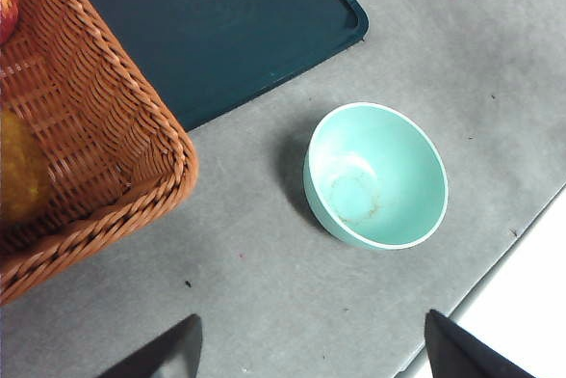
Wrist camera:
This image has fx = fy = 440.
Estimate how far the brown wicker basket at [122, 158] sits to the left or right of the gripper tips. Measure in cm. Count right as positive.
=> -13.2
what move, relative to the hand itself, reaches the golden-brown fruit at [24, 177]
Measure in cm. Count right and down and forward as positive.
=> [-16.0, -0.8, 12.8]
Estimate how far the bowl at [375, 179] sits to the left or right of the gripper tips. Measure in cm. Positive means right.
=> 5.2
How far do you have to raise or lower the gripper, in its own frame, to point straight at the brown wicker basket at [122, 158]? Measure in cm. Positive means down.
=> -0.5
Along the approach axis only, how far from the fingertips to the bowl at [375, 179]? Measure in cm.
=> 26.9
